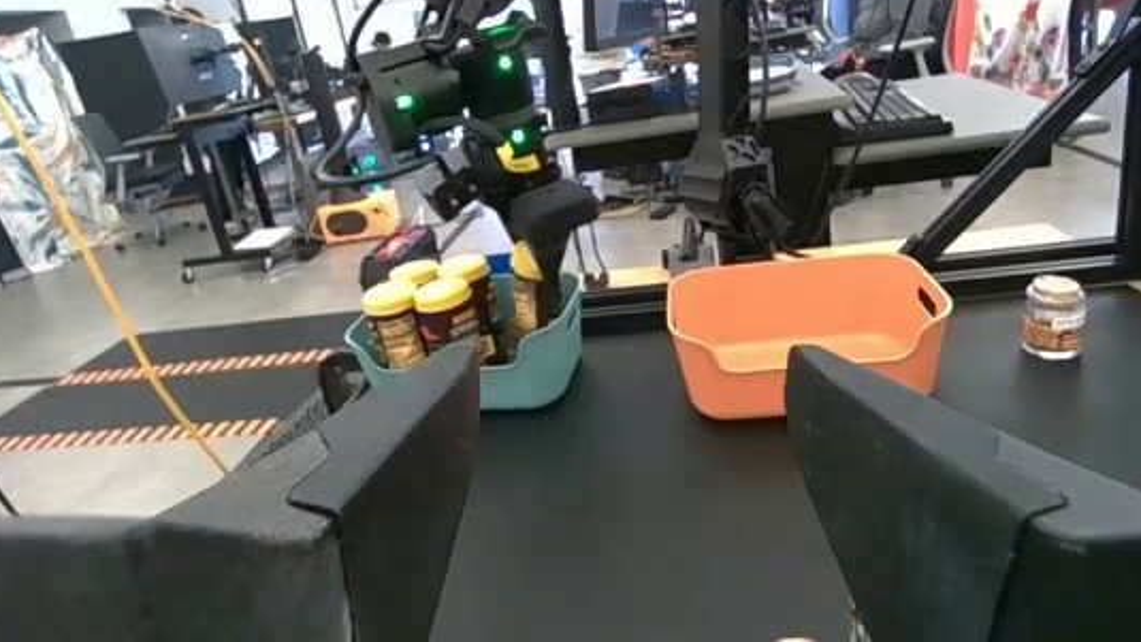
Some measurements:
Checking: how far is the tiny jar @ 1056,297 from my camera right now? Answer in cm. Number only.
54.4
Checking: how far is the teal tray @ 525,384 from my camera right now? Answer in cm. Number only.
59.6
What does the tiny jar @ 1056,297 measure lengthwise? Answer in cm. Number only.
6.7
